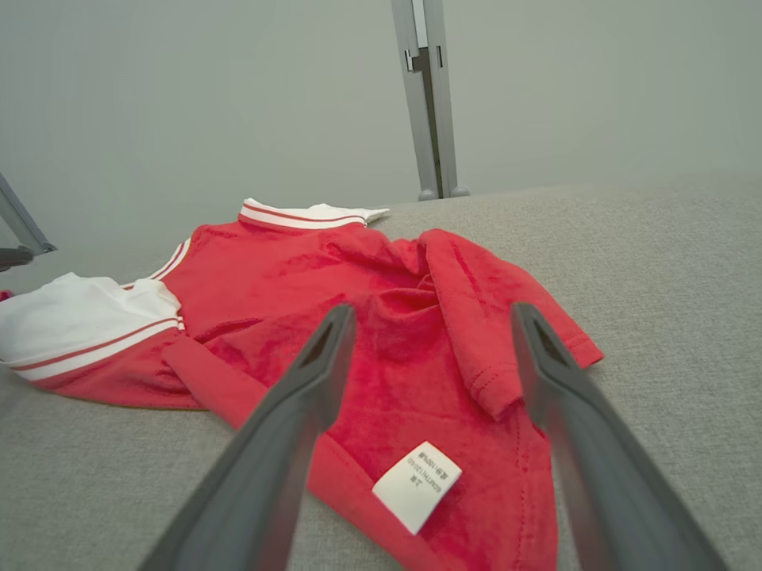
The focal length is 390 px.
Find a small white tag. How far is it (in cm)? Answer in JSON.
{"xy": [417, 485], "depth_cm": 16.1}
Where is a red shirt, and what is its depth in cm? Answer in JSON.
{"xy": [419, 373], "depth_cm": 20.6}
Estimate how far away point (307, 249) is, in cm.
35.0
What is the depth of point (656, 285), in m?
0.271
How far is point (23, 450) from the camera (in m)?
0.235
